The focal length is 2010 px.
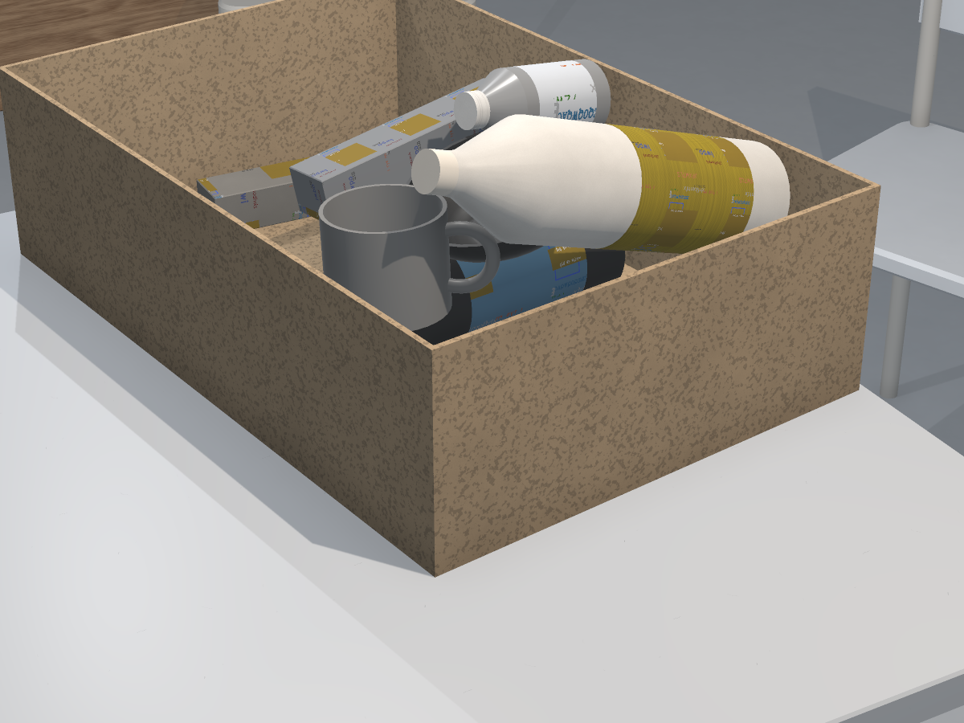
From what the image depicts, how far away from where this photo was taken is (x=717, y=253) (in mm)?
1364

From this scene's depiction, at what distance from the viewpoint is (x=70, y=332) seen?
1.609m

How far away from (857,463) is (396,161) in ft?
1.469

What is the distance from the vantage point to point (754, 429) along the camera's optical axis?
146.8 centimetres

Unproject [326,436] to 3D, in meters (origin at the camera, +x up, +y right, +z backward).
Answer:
(-0.051, -0.106, -1.379)

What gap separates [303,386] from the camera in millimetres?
1384

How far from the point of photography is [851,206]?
143.4 cm

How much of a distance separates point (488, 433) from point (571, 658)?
0.155 meters

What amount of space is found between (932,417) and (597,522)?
1855mm

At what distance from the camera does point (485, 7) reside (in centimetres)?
475.5

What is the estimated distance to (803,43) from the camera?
179.00 inches

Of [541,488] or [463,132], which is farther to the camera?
[463,132]

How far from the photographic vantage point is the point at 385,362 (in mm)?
1284

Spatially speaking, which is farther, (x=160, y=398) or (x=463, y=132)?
(x=463, y=132)

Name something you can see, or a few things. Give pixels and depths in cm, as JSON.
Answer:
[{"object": "mug", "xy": [401, 257], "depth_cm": 136.4}]

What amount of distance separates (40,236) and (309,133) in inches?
11.73

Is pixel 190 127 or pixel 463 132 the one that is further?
pixel 190 127

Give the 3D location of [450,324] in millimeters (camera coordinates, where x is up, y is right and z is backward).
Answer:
(28, -24, -1530)
